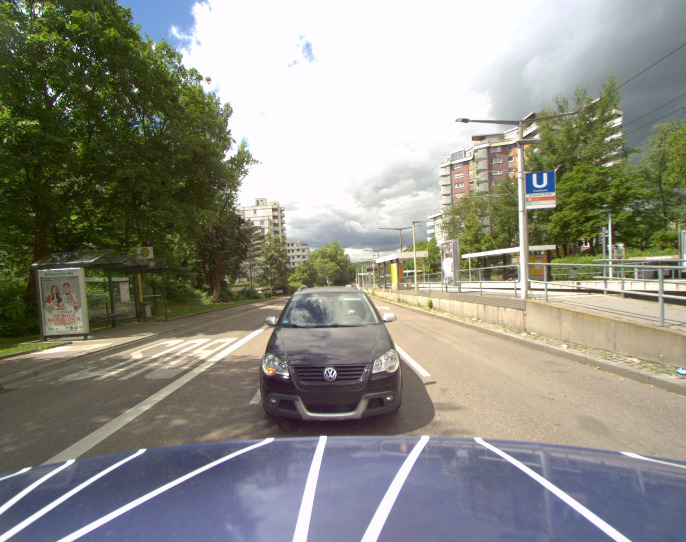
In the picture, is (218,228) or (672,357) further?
(218,228)

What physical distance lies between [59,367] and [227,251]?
22561 millimetres

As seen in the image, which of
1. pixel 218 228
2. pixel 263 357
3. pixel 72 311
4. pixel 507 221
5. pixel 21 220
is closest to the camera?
pixel 263 357

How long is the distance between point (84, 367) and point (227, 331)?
5134mm

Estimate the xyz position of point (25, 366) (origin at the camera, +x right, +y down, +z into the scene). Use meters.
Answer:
(-6.97, 2.09, 6.03)

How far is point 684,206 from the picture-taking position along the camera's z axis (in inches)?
1678

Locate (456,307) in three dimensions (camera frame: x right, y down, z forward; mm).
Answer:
(4328, 1450, 12002)

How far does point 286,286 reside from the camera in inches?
1883

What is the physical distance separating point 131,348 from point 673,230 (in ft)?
168

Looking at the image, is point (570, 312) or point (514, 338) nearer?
point (570, 312)

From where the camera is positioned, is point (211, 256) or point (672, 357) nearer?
point (672, 357)

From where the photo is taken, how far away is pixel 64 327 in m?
8.42

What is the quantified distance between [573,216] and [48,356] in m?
48.5

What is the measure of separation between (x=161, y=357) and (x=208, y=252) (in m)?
20.8

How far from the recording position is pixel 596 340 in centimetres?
574

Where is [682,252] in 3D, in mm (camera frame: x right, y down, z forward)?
(15082, -772, 14632)

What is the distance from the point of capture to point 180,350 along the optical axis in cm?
793

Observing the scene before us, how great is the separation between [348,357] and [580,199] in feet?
150

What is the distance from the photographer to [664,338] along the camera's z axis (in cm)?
476

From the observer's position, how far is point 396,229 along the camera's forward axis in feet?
153

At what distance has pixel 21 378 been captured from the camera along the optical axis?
523 centimetres

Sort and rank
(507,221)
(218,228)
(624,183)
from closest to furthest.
(218,228) → (624,183) → (507,221)

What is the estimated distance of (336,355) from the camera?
3315 mm
